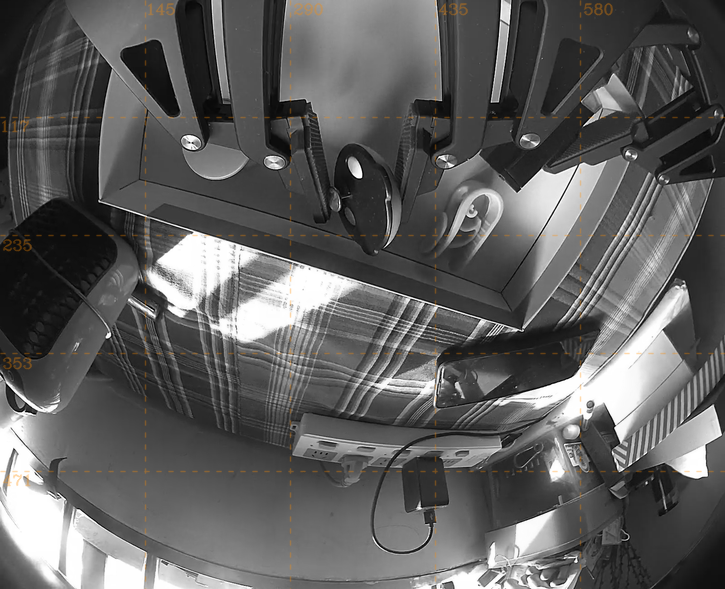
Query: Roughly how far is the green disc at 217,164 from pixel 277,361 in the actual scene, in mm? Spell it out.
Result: One hundred fifty-six millimetres
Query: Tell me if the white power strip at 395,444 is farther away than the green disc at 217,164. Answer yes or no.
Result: Yes
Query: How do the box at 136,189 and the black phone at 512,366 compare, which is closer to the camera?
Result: The box
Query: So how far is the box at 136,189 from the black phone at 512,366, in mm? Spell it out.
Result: Two hundred eighty-three millimetres
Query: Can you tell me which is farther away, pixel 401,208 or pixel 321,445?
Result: Pixel 321,445
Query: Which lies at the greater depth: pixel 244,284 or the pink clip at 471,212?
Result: Pixel 244,284
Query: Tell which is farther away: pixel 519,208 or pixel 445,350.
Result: Pixel 445,350
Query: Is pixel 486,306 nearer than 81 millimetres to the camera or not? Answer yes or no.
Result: No
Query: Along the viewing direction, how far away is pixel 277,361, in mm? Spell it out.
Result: Two hundred four millimetres
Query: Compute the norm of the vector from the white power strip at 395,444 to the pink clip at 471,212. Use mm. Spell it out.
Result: Two hundred thirty-nine millimetres
